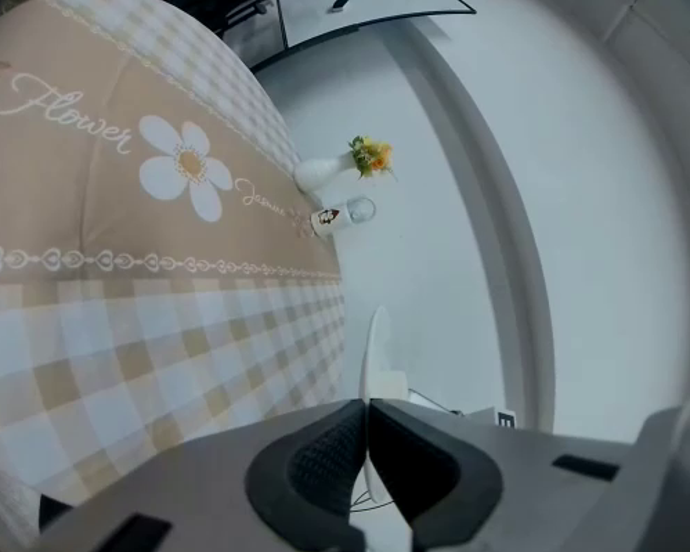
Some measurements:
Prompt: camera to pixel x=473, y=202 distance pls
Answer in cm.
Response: 75.4

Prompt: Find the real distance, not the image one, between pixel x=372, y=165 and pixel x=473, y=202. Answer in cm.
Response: 49.3

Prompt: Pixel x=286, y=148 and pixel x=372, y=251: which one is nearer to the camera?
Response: pixel x=286, y=148

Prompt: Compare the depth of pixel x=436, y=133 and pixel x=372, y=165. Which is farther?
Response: pixel x=436, y=133

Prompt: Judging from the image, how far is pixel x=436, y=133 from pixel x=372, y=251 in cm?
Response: 62.7

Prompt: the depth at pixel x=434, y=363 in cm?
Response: 75.6

